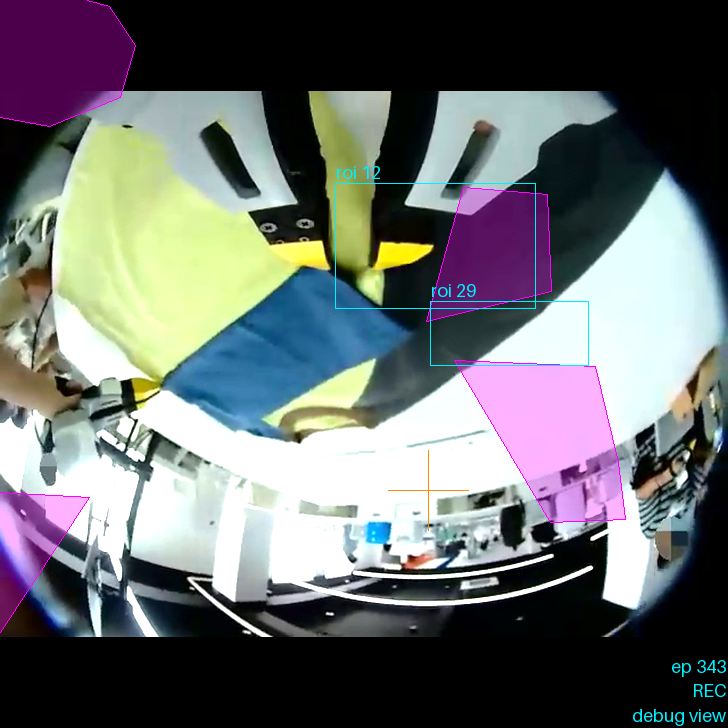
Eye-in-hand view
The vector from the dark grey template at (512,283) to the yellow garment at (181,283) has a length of 24.5 cm.
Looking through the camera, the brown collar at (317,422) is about 29.8 cm away.
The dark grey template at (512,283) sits 13.1 cm from the camera.
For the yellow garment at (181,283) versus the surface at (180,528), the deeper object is the surface at (180,528).
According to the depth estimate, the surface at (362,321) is 16.3 cm from the camera.
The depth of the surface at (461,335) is 17.2 cm.
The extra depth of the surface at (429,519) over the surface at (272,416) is 150.3 cm.
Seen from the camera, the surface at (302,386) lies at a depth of 22.8 cm.
